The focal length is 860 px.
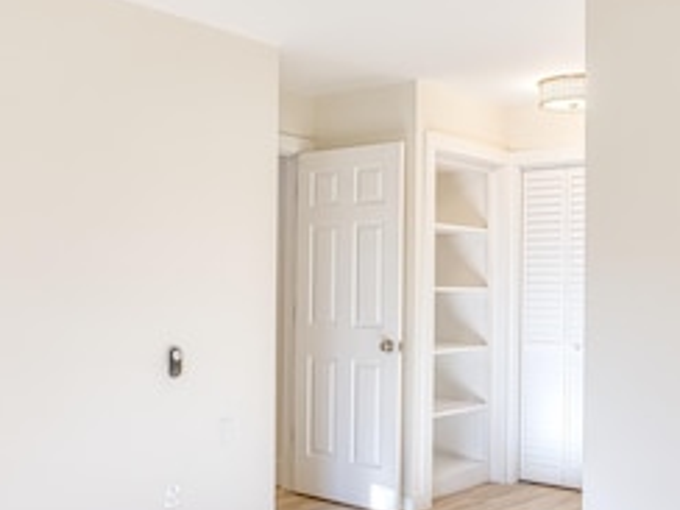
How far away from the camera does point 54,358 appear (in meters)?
3.29

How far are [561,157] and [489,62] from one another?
1.14 meters

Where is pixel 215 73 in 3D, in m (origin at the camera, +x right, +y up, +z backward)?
(-0.58, 0.83, -3.95)

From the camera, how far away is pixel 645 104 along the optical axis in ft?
10.7

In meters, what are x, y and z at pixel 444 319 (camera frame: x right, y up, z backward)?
(0.70, -0.44, -5.84)

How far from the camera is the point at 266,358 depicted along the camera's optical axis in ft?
13.7

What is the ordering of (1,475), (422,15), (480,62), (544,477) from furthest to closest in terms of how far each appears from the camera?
(544,477) > (480,62) > (422,15) > (1,475)

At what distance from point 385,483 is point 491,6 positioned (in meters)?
2.60

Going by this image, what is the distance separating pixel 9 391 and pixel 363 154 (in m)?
2.44

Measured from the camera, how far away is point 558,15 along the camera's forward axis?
371 centimetres

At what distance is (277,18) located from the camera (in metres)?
3.76

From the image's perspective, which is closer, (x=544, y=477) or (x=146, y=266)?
(x=146, y=266)

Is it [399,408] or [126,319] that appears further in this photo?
[399,408]

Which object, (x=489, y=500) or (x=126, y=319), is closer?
(x=126, y=319)

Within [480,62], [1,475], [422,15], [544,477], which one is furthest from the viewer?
[544,477]

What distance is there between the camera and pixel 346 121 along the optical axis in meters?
5.13

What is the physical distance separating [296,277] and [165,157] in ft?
5.41

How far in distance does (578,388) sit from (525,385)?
357 mm

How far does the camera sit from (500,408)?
556 cm

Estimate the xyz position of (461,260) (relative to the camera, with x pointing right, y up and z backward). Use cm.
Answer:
(81, -4, -583)

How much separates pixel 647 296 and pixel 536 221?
2303 mm

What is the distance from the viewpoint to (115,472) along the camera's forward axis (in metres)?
3.50

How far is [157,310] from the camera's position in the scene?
3.69m
